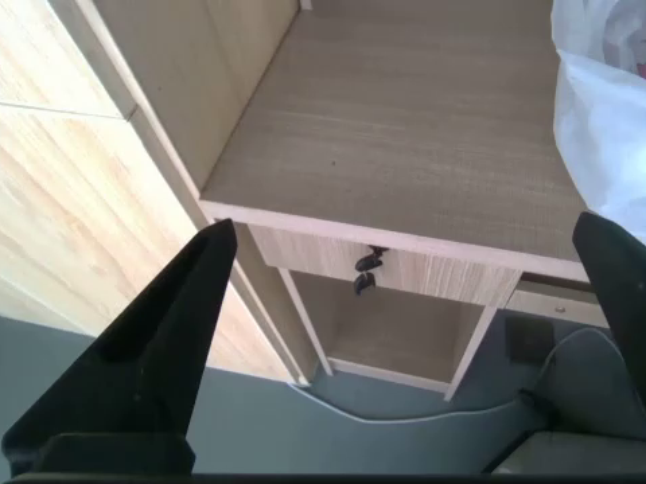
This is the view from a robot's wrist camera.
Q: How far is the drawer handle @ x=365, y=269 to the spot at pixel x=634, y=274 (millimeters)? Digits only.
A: 329
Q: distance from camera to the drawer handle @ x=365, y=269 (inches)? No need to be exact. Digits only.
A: 17
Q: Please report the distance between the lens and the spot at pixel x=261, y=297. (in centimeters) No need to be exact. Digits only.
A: 58
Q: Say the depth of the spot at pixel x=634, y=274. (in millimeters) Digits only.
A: 93
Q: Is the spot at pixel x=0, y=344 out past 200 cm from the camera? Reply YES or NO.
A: NO
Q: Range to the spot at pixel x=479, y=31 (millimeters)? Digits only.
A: 493
